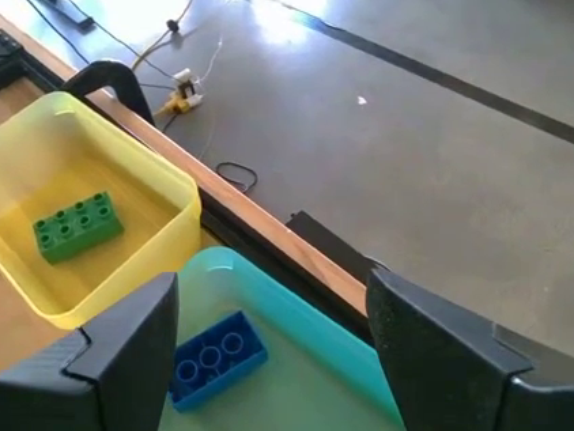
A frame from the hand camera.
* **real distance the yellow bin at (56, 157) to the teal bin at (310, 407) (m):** 0.30
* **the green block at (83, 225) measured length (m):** 0.06
